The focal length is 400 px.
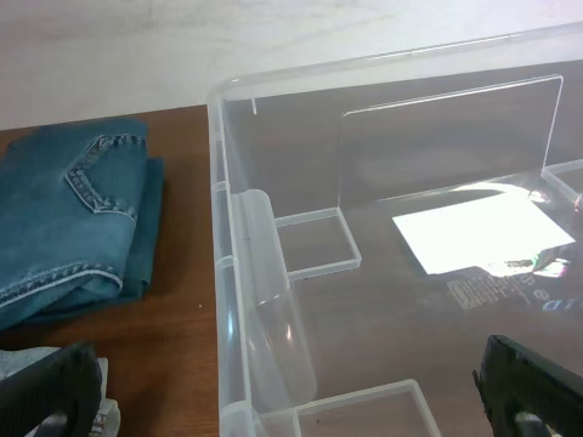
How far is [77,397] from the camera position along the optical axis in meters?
0.09

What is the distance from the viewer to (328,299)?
29.4cm

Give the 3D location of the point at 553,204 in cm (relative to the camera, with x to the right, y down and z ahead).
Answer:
(23.6, -1.3, 35.1)

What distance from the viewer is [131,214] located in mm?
314

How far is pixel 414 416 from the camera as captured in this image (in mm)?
223

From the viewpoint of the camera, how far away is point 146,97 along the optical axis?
59.5 cm

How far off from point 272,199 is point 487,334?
0.668 ft

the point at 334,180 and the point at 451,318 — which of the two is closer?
the point at 451,318

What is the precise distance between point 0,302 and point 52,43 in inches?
17.27

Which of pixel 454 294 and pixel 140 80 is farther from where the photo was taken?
pixel 140 80

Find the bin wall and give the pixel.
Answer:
(225,231)

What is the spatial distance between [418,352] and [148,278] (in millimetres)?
207

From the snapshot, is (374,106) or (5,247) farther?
(374,106)

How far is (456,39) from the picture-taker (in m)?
0.56

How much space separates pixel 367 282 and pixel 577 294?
0.483 ft

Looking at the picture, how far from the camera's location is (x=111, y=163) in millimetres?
357

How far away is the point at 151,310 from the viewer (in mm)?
305

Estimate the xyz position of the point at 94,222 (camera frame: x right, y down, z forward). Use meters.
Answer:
(-0.148, 0.003, 0.296)
